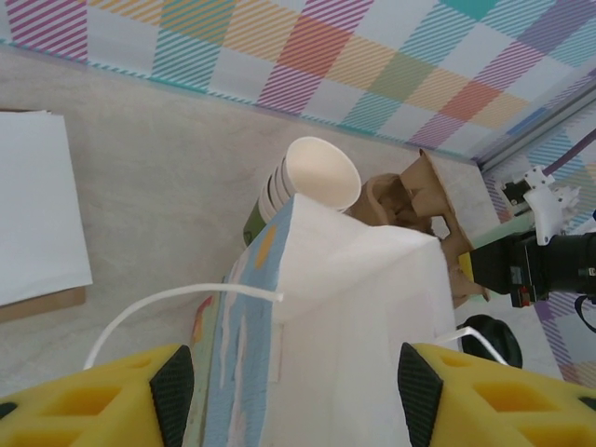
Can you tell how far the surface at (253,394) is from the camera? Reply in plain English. In camera coordinates, the surface at (253,394) has a depth of 6.7 inches.
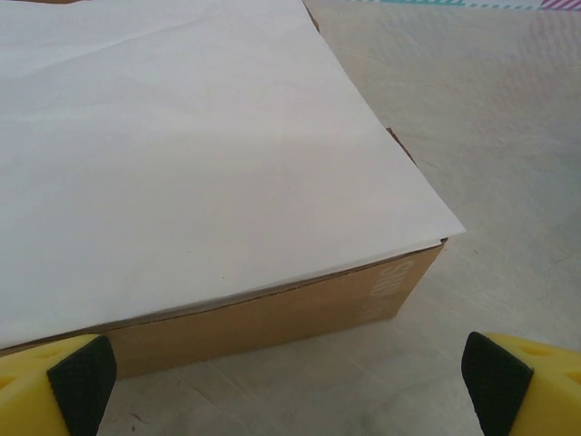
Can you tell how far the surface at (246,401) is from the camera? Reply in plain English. In camera coordinates, the surface at (246,401) has a depth of 5.3 inches.
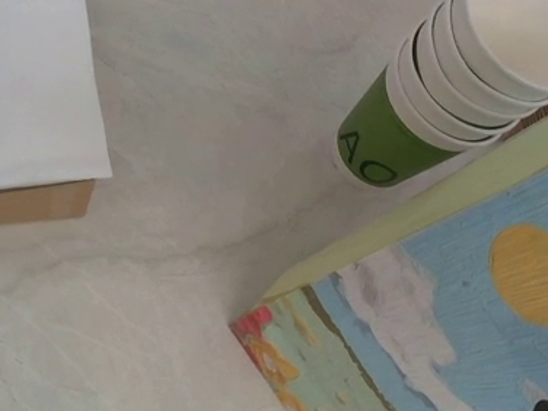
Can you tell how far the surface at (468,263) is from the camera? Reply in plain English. In camera coordinates, the surface at (468,263) has a depth of 7.1 inches.
